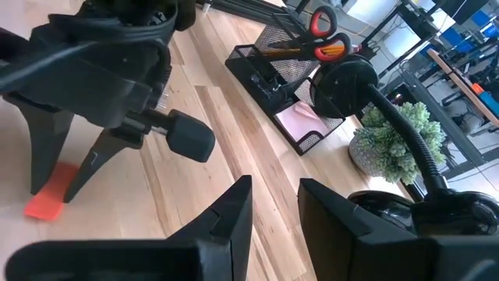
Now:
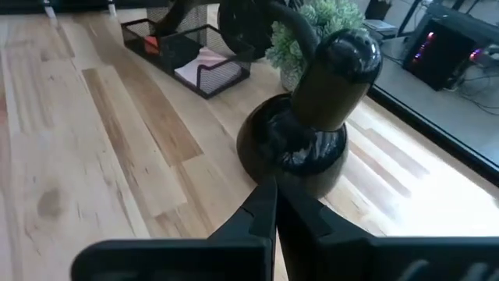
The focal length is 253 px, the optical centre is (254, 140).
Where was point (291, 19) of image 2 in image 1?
[406, 126]
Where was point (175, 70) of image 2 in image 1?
[276, 115]
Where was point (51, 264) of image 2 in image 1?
out of view
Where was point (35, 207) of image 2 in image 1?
hidden
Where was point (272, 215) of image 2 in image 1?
on the gripper
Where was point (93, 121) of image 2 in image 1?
[219, 159]
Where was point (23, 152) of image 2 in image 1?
[170, 187]
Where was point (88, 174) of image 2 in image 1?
hidden
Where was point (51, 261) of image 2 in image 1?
out of view
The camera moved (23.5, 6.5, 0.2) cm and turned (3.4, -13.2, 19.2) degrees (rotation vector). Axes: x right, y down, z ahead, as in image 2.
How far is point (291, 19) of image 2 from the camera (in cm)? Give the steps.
Match in image 1: (406, 126)
Lens distortion: small
With the camera's turn undone = (406, 126) rotated by (-3.4, 13.2, -19.2) degrees = (483, 71)
Shift in x = 483 - 291 = 192 px
Pixels from centre = 483 - 254 = 229 px
Depth = (focal length * move right - pixels from centre * move ahead) / shift = (253 * 23.5 - 229 * 0.2) / 192 = (5945.5 - 45.8) / 192 = 5899.7 / 192 = 30.7 cm
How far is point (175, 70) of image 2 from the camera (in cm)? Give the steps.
Match in image 1: (276, 115)
Lens distortion: small
With the camera's turn undone = (276, 115) rotated by (-3.4, 13.2, -19.2) degrees = (328, 113)
Shift in x = 328 - 175 = 153 px
Pixels from centre = 328 - 254 = 74 px
Depth = (focal length * move right - pixels from centre * move ahead) / shift = (253 * 23.5 - 74 * 0.2) / 153 = (5945.5 - 14.8) / 153 = 5930.7 / 153 = 38.8 cm
